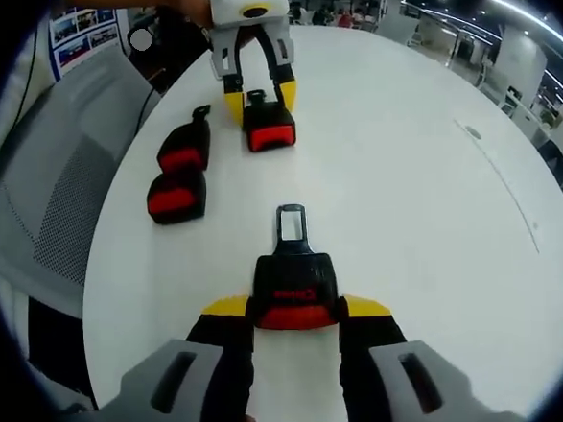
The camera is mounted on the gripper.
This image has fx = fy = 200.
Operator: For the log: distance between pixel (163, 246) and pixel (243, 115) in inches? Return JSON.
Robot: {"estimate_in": 6.5}
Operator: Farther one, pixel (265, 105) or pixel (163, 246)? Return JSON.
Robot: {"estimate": "pixel (265, 105)"}
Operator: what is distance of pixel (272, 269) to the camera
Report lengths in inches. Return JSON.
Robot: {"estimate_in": 5.0}
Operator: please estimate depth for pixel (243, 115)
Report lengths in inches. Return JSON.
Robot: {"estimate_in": 8.5}
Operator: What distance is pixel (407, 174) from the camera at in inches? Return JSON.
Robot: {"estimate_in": 7.7}
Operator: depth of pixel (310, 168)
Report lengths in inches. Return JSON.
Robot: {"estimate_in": 8.0}
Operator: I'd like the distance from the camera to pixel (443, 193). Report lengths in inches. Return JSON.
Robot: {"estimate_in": 7.2}
